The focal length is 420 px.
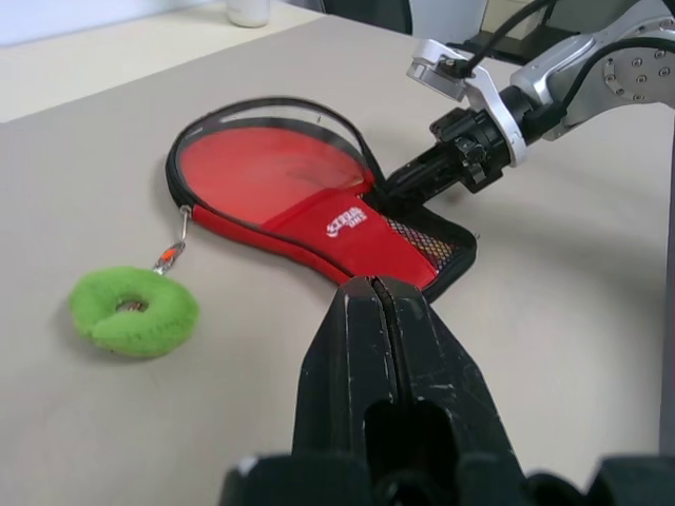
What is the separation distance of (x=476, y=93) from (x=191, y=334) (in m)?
0.25

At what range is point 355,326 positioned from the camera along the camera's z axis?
0.07m

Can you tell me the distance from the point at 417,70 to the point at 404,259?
0.457 ft

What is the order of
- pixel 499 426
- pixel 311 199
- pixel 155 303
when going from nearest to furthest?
pixel 499 426 → pixel 155 303 → pixel 311 199

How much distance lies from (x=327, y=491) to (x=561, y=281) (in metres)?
0.33

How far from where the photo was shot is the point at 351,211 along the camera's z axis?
1.072 ft

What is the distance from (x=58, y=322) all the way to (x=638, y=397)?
0.36 metres

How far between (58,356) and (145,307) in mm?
51

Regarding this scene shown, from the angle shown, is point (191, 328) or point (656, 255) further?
point (656, 255)

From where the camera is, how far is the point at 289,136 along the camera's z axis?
0.41 meters

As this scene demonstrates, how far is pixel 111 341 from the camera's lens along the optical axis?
0.22 metres

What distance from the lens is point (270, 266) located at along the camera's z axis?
0.30m

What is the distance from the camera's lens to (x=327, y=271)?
0.962 feet

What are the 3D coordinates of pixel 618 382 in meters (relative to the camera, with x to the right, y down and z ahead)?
(0.182, 0.083, 0.266)

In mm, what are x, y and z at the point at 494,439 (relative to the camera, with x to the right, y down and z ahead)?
(23, 27, 59)

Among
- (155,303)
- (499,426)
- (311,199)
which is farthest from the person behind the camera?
(311,199)

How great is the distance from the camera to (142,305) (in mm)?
243

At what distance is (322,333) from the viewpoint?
0.07 meters

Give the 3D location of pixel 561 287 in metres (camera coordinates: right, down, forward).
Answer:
(0.175, 0.026, 0.323)

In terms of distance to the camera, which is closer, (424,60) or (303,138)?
(424,60)

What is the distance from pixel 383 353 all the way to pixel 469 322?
244 mm

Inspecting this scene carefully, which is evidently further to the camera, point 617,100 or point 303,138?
point 303,138

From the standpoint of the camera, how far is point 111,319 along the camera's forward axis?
0.742 ft
